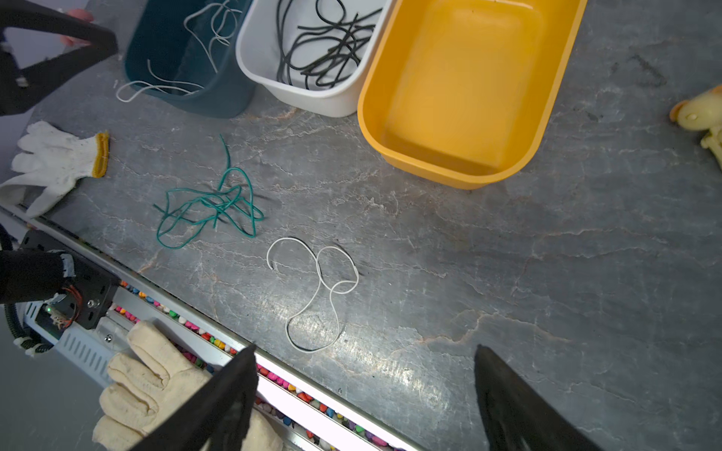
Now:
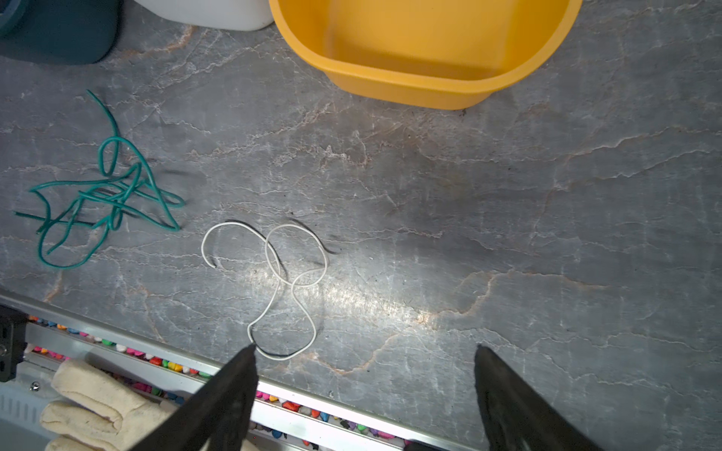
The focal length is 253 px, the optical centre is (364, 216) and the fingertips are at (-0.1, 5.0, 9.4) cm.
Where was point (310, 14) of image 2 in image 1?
[376, 116]
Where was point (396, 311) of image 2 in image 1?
[403, 329]
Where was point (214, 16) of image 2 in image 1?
[313, 105]
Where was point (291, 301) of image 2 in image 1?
[323, 306]
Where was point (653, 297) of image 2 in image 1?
[607, 356]
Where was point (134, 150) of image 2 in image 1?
[244, 177]
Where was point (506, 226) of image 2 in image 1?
[494, 278]
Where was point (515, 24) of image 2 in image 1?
[509, 142]
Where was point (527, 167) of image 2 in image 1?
[512, 237]
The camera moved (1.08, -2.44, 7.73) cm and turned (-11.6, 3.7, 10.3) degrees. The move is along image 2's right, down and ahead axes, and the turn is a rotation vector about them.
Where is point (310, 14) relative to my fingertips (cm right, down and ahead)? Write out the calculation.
In image 1: (376, 116)
Lens distortion: small
Corrected for the turn = (376, 116) rotated by (11.6, -3.7, -10.3) degrees = (335, 52)
Shift in y = 52 - 14 = 38 px
Pixels from centre = 52 - 216 = -164 px
Depth = (focal length * move down - pixels from centre * move ahead) / shift = (253 * (-2.44) - (-164) * 7.73) / 38 = (-617.32 - (-1267.72)) / 38 = 650.4 / 38 = 17.1 cm
Right of the camera ≈ -3.7 cm
Down from the camera ≈ -12.8 cm
From the fingertips = (right, down, depth) - fingertips = (-3.7, -12.8, 17.1) - (-0.1, 5.0, 9.4) = (-3.6, -17.8, 7.7) cm
Would closing now pinch that exact spot? no
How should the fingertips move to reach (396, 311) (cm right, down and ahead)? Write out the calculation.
In image 1: (403, 329)
Lens distortion: small
Corrected for the turn = (403, 329) rotated by (11.6, -3.7, -10.3) degrees = (398, 265)
Shift in y = 265 - 311 = -46 px
Pixels from centre = 265 - 216 = 49 px
Depth = (focal length * move down - pixels from centre * move ahead) / shift = (253 * (-2.44) - 49 * 7.73) / (-46) = (-617.32 - 378.77) / (-46) = -996.09 / (-46) = 21.7 cm
Right of the camera ≈ 2.7 cm
Down from the camera ≈ 7.6 cm
From the fingertips = (right, down, depth) - fingertips = (2.7, 7.6, 21.7) - (-0.1, 5.0, 9.4) = (2.8, 2.6, 12.3) cm
Would closing now pinch that exact spot? no
